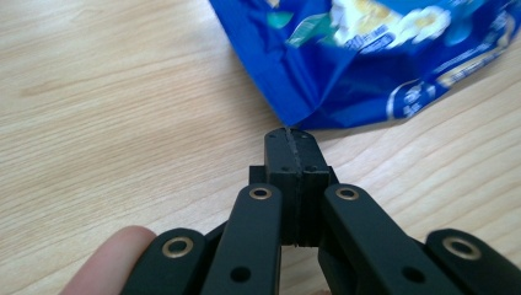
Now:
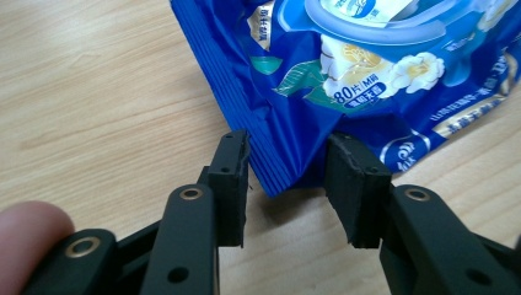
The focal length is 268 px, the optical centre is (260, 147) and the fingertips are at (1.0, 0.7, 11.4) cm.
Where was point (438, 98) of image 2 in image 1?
[441, 53]
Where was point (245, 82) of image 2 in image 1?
[260, 28]
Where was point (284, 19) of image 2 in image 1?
out of view
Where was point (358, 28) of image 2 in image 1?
out of view
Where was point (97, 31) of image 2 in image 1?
out of view
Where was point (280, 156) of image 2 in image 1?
[297, 92]
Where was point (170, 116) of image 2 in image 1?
[178, 67]
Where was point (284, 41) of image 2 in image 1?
out of view
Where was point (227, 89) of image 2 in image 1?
[243, 32]
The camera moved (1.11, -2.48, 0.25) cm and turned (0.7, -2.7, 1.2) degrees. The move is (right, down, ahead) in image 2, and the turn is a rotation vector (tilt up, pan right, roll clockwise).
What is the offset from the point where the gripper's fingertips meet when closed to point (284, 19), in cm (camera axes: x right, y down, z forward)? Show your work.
Match in image 1: out of view, so can't triangulate
Estimated depth ≈ 12.7 cm
Right of the camera = (x − centre x) × depth ÷ focal length = (284 − 260) × 12.7 ÷ 268 = 1.1 cm
Down from the camera = (y − centre y) × depth ÷ focal length = (19 − 147) × 12.7 ÷ 268 = -6.1 cm
From the fingertips = (right, down, depth) − fingertips = (1.1, -6.1, 12.7) − (1.0, 0.7, 11.4) = (0.1, -6.8, 1.3) cm
Would the fingertips close on that exact spot? no
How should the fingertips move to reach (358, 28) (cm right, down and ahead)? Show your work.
Match in image 1: out of view, so can't triangulate
Estimated depth ≈ 12.0 cm
Right of the camera = (x − centre x) × depth ÷ focal length = (358 − 260) × 12.0 ÷ 268 = 4.4 cm
Down from the camera = (y − centre y) × depth ÷ focal length = (28 − 147) × 12.0 ÷ 268 = -5.3 cm
From the fingertips = (right, down, depth) − fingertips = (4.4, -5.3, 12.0) − (1.0, 0.7, 11.4) = (3.4, -6.0, 0.6) cm
Would the fingertips close on that exact spot? no
